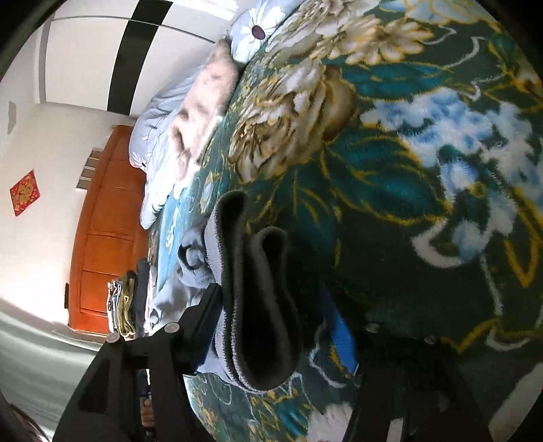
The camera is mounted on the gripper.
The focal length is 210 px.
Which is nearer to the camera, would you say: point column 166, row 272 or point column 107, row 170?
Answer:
Closer: point column 166, row 272
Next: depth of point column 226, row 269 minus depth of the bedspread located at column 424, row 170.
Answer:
The gap is 4 cm.
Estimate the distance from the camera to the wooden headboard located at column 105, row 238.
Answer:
About 112 cm from the camera.
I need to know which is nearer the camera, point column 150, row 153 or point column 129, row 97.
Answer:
Point column 150, row 153, it seems.
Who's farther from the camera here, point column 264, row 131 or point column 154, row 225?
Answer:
It would be point column 154, row 225.
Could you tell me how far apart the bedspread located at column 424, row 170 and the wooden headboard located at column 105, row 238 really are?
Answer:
Around 162 cm.
